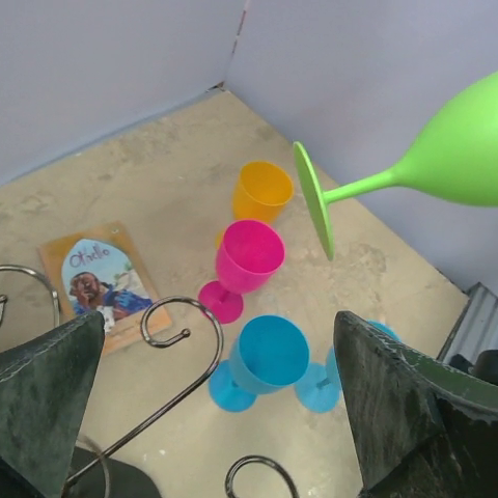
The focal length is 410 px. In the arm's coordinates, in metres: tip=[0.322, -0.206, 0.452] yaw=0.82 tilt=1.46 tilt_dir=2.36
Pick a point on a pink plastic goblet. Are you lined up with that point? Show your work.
Pink plastic goblet: at (250, 253)
Going straight down, the gripper lands at: (133, 474)
Gap right in the image ≈ 0.116 m
Gap up in the image ≈ 0.272 m
Image right, in the arm's axes = (cos(yaw), sin(yaw)) = (cos(0.82), sin(0.82)) = (0.682, 0.731)
Image up, in the arm's axes = (-sin(yaw), cos(yaw)) = (-0.731, 0.682)
Move = gap right * image right + gap up * image up = 0.116 * (0.682, 0.731) + 0.272 * (-0.731, 0.682) = (-0.120, 0.270) m
Target = tip + move = (0.322, -0.206) + (-0.120, 0.270) = (0.202, 0.064) m
Length of the move = sqrt((-0.120)^2 + 0.270^2) = 0.295 m
Lined up (within 0.02 m)? 0.295 >= 0.02, so no
